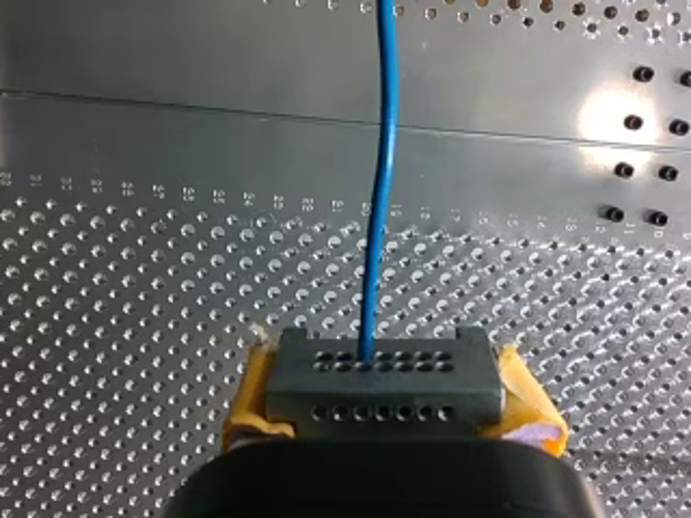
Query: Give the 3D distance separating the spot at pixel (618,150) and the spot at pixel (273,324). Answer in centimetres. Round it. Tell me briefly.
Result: About 26cm, straight-line.
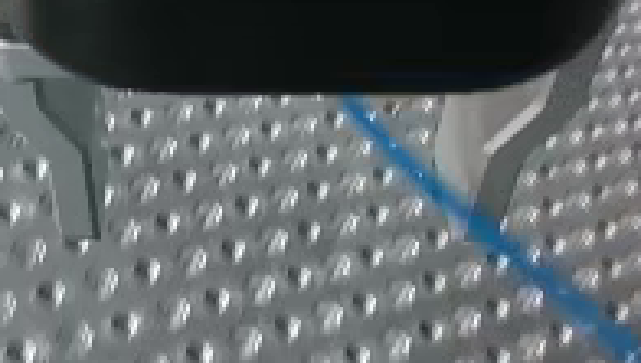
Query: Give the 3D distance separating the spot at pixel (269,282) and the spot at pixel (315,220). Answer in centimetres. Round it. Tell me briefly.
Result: About 3cm, straight-line.
